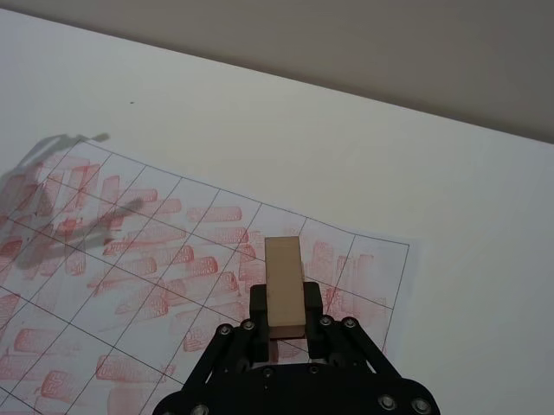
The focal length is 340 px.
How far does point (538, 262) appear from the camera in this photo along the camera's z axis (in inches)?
7.63

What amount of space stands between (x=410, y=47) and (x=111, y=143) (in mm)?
245

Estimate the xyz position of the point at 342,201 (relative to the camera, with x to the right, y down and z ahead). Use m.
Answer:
(0.043, -0.004, 0.228)

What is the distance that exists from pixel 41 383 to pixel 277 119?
8.99 inches

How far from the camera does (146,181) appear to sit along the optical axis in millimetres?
252

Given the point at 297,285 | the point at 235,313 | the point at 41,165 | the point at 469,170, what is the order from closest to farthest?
the point at 297,285 < the point at 235,313 < the point at 469,170 < the point at 41,165

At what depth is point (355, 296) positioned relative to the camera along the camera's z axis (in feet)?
0.64

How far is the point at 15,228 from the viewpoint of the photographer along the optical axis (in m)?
0.24

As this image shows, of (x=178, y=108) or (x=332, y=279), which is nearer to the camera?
(x=332, y=279)

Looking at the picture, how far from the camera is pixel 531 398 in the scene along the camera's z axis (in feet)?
0.53

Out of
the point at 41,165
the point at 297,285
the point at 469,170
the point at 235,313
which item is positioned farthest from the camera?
the point at 41,165

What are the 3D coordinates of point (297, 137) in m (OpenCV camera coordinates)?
(0.015, -0.055, 0.263)

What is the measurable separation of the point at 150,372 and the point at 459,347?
16.5cm

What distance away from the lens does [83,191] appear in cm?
25.2

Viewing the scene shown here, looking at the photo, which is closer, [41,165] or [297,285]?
[297,285]

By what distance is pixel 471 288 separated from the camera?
191mm

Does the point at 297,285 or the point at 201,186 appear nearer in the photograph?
the point at 297,285

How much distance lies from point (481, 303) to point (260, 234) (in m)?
0.13

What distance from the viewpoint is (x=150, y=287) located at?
20.9 cm

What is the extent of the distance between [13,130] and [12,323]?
7.05 inches

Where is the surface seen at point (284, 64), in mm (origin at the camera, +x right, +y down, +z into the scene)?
(6, -133, 316)

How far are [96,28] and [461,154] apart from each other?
398 millimetres

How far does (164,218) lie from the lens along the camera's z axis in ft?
0.77
